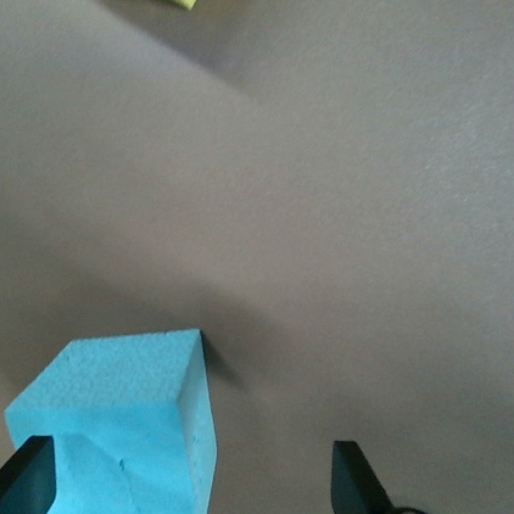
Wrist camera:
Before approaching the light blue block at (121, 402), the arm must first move 2.2 cm to the left and 2.7 cm up.
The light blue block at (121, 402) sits 14.8 cm from the camera.
